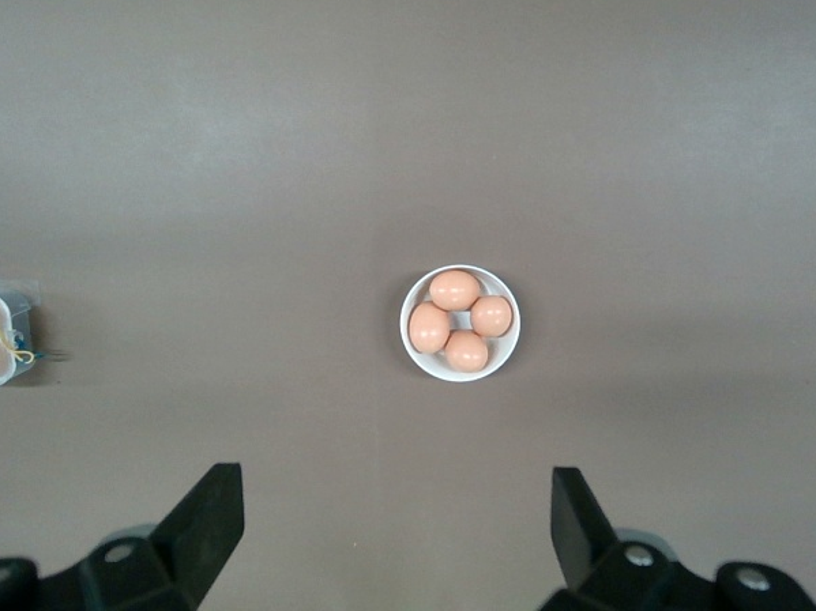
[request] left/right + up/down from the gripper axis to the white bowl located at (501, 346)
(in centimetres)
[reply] 8.1 right; 4.4 down
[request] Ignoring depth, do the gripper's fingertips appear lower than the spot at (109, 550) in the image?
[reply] no
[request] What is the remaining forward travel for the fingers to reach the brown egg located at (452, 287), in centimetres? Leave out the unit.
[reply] 35.7
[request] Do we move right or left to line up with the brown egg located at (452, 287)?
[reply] right
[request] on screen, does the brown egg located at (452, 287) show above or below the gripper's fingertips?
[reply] above
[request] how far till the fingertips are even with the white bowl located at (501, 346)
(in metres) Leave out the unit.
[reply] 0.371
